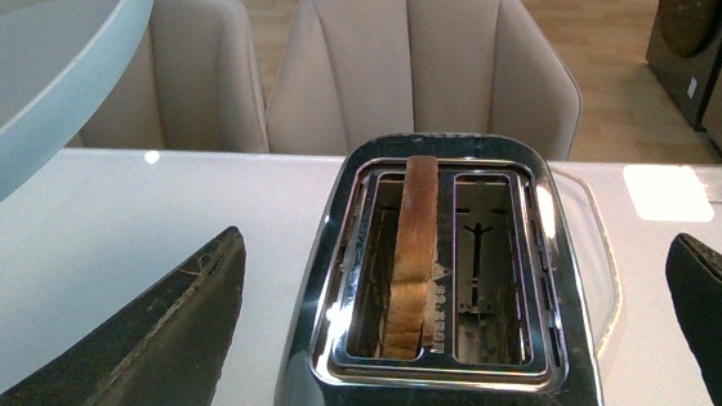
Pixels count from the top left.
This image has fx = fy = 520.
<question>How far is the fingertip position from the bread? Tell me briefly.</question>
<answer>Around 15.4 cm to the bread.</answer>
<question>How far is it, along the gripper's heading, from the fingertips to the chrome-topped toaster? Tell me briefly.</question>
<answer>Around 6.5 cm forward.</answer>
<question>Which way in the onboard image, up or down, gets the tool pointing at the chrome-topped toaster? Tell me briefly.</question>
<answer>Head down to aim at the chrome-topped toaster.</answer>
